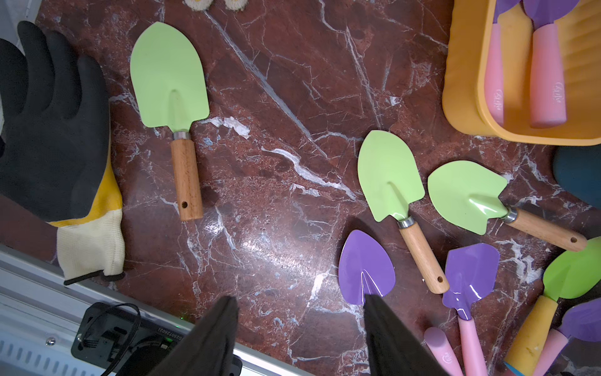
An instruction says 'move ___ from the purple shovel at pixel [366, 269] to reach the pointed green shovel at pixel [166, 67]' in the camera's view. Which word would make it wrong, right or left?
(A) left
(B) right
B
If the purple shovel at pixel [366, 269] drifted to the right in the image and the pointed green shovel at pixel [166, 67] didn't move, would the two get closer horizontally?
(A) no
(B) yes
A
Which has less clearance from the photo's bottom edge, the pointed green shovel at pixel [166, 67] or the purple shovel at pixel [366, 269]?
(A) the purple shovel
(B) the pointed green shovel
A
